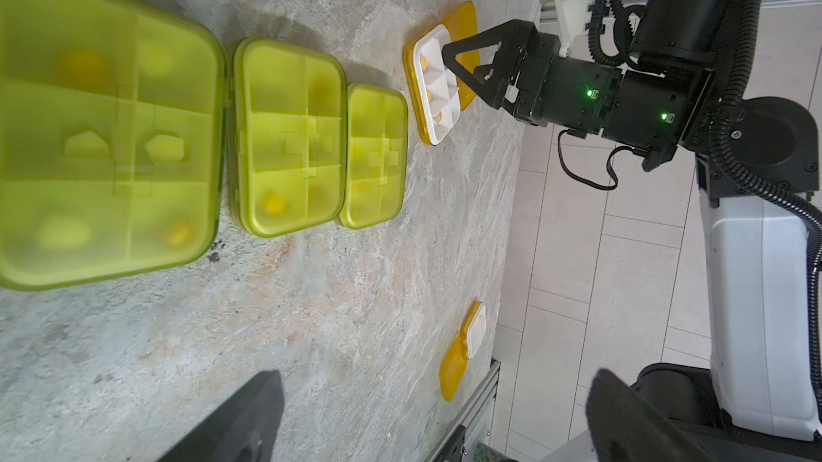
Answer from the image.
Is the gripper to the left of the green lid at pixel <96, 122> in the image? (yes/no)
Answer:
no
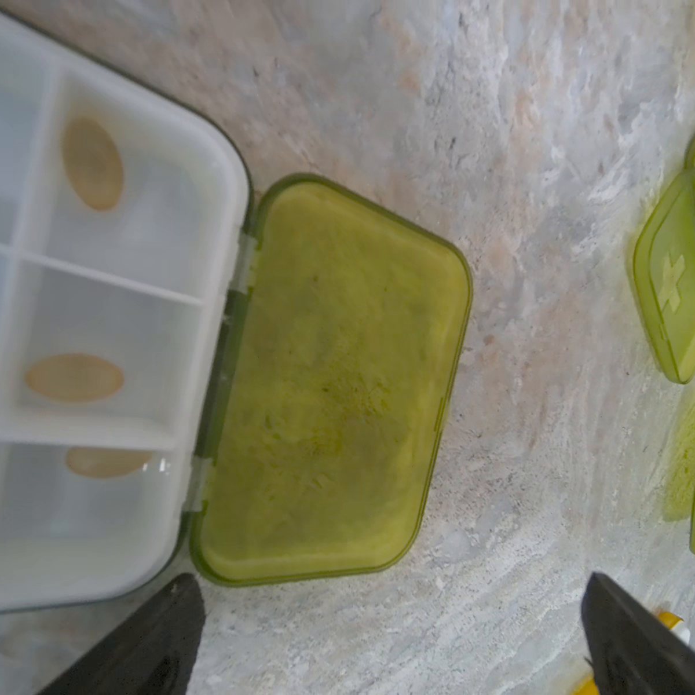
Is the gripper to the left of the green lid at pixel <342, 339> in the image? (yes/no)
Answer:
no
